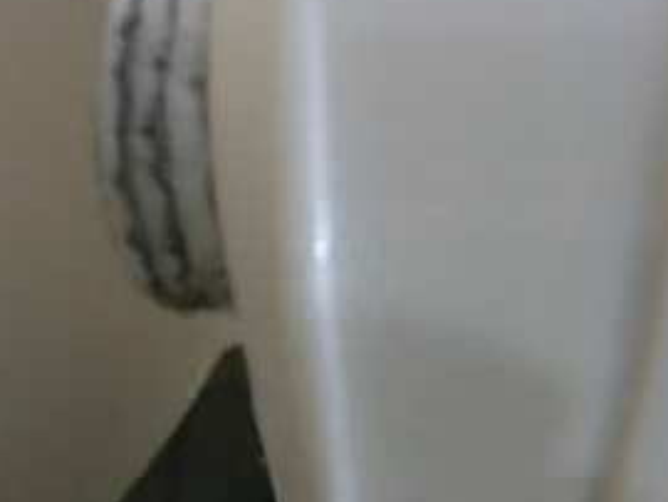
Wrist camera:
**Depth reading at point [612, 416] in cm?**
It's roughly 5.4 cm from the lens.

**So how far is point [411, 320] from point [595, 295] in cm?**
approx 1.0 cm

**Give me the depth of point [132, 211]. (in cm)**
About 6.2 cm from the camera.

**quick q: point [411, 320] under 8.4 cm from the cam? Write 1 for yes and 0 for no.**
1

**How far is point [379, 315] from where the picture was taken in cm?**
Its depth is about 5.4 cm.

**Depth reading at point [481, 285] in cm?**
About 5.4 cm.

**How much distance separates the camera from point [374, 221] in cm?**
Approximately 5.4 cm.

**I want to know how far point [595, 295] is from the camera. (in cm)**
Point [595, 295] sits about 5.4 cm away.

